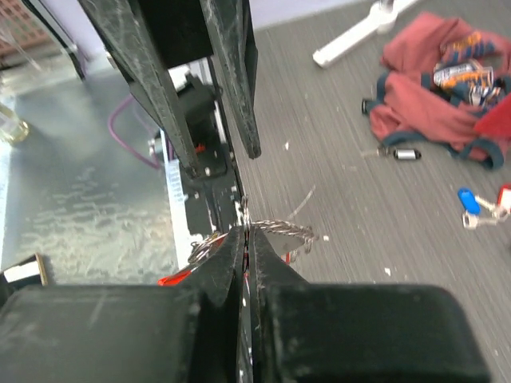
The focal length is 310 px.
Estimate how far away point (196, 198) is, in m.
0.573
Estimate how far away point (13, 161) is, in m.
0.660
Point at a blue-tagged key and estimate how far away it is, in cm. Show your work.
Position in the image: (467, 197)
Edges: (462, 188), (475, 214)
Span in the image = √((475 - 462)² + (214 - 188)²) = 29 px
Physical span ≈ 4.7 cm
Depth = focal length · physical span / span in the image = 310 · 4.7 / 29 = 50.2 cm
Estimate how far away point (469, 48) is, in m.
0.514
